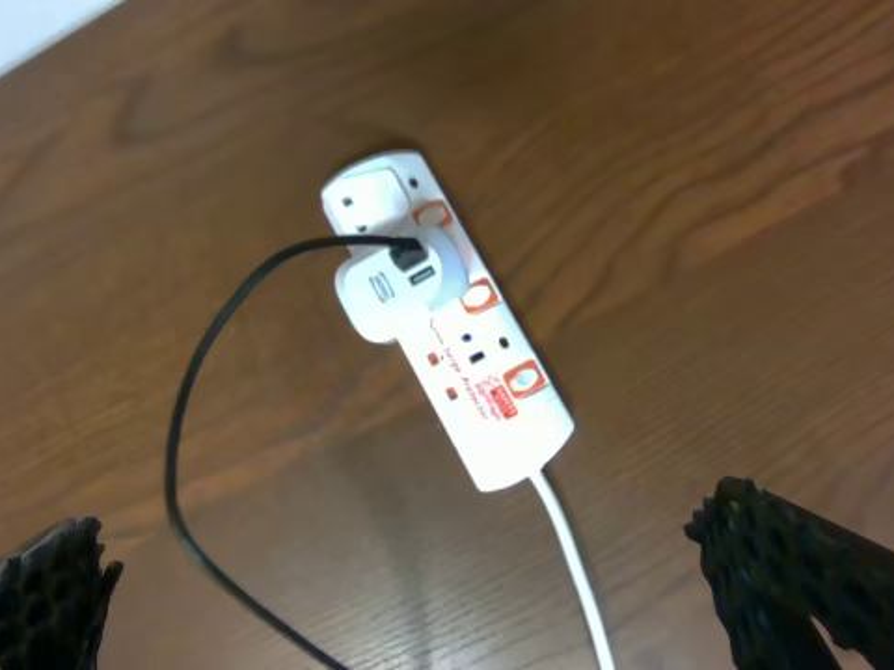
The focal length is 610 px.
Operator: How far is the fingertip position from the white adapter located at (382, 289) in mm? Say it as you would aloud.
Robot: two hundred thirty-six millimetres
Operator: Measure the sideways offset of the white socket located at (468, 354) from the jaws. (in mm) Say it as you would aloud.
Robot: right by fifty millimetres
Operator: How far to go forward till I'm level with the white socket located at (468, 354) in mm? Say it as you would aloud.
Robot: two hundred thirty-nine millimetres
